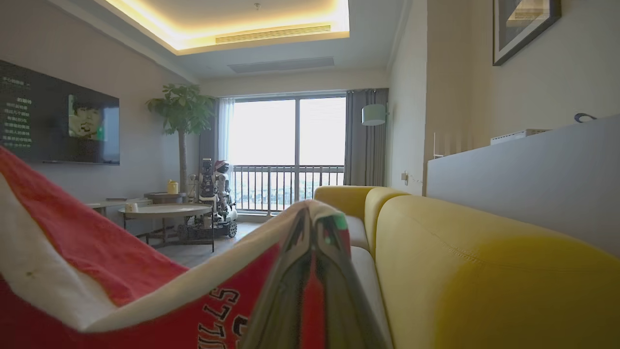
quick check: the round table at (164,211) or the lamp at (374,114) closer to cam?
The round table
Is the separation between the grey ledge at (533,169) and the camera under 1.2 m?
Yes
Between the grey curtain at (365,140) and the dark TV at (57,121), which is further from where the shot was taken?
The grey curtain
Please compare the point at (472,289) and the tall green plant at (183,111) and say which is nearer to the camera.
The point at (472,289)
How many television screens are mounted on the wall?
One television screen
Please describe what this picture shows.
The picture shows a living room with a yellow sofa, a wall-mounted television, a low table, a tall plant and a large window, with red and white fabric in the foreground.
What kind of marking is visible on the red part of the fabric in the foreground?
Dark printed characters
